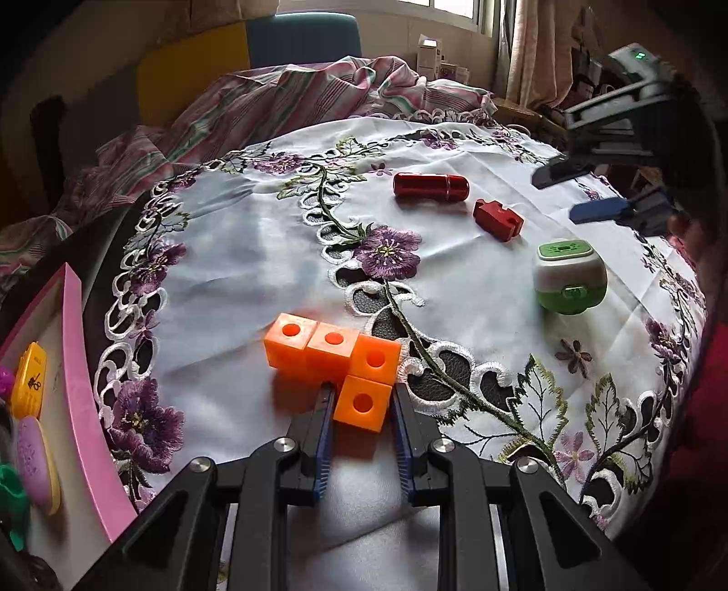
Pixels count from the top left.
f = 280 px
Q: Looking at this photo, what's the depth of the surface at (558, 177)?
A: 0.135 m
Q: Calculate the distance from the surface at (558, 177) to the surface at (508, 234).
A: 0.073 m
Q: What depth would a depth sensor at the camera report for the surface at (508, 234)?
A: 0.202 m
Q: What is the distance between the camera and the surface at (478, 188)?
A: 0.267 m
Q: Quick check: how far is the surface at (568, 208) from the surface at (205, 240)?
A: 0.407 m
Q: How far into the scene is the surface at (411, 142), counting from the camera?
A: 0.342 m
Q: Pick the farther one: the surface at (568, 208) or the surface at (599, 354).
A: the surface at (568, 208)
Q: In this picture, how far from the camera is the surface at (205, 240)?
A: 0.201 m
